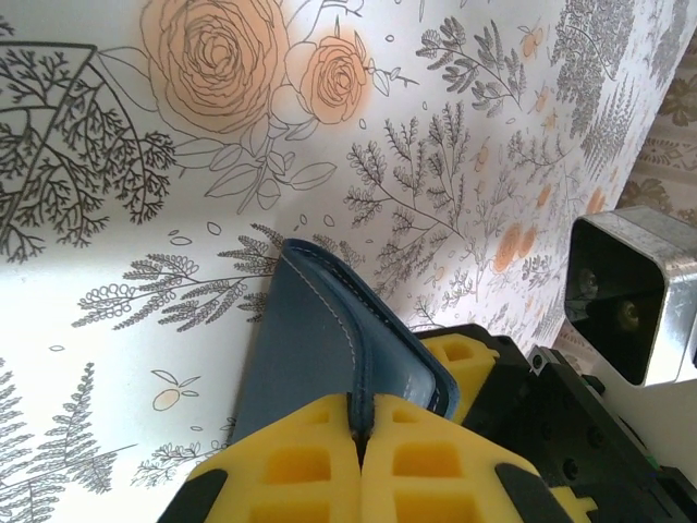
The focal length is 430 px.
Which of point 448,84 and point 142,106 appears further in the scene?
point 448,84

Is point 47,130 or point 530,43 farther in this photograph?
point 530,43

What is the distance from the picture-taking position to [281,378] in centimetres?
13.7

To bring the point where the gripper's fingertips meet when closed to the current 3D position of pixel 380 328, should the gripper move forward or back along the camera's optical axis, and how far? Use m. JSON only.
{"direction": "forward", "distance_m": 0.022}

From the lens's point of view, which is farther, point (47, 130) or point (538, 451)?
point (538, 451)

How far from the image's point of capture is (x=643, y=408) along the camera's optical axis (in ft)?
0.470

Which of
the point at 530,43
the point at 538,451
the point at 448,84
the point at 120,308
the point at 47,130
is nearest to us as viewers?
the point at 47,130

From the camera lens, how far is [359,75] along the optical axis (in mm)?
143

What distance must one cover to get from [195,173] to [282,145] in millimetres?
30

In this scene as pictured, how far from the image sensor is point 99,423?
0.121 meters

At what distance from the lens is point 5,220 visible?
8.6cm

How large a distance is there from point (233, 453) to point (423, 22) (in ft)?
0.506

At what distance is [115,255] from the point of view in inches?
4.16

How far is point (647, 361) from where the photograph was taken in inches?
4.59

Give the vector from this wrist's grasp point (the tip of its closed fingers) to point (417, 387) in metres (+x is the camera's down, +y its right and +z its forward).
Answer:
(-0.003, 0.015, 0.014)

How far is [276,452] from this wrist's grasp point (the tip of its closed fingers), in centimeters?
2.8

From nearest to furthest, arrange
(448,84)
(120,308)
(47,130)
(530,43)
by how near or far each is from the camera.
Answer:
(47,130) < (120,308) < (448,84) < (530,43)

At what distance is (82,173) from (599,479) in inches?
6.48

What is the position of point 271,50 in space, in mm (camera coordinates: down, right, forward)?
(-58, -22, 115)

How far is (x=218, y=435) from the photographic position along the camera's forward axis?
0.522 feet

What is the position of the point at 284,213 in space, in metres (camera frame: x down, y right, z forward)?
(-0.016, -0.022, 0.141)

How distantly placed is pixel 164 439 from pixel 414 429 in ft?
0.341

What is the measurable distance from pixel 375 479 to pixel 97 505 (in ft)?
0.386

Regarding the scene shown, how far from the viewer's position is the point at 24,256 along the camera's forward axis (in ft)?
0.300

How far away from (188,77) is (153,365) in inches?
3.22

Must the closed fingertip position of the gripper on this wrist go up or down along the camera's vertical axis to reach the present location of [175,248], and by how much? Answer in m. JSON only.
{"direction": "up", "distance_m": 0.038}

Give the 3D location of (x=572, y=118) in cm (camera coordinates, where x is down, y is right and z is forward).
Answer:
(-10.6, 16.3, 31.1)
